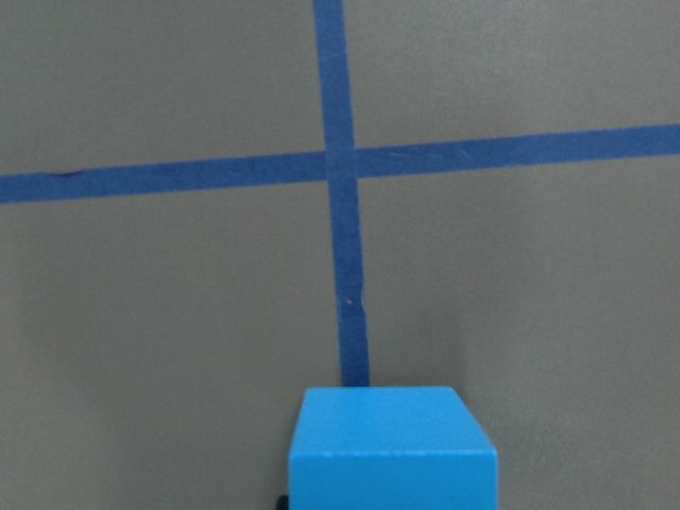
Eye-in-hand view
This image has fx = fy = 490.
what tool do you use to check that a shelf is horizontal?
A spirit level
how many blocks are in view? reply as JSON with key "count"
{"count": 1}
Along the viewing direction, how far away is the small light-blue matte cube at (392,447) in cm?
11.7 centimeters.
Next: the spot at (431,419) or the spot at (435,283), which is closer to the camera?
The closer one is the spot at (431,419).
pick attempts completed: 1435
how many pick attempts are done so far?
1435 pick attempts
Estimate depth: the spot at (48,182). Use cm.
Maybe 17.4 centimeters.
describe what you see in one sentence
A bright blue block sits at the bottom edge of the view, over a grey surface marked with crossing strips of darker blue tape.
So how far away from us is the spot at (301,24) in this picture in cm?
16.8 centimeters from the camera.
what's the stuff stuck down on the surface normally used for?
It looks like masking tape, which is normally used to mask off edges for painting or to mark out areas.
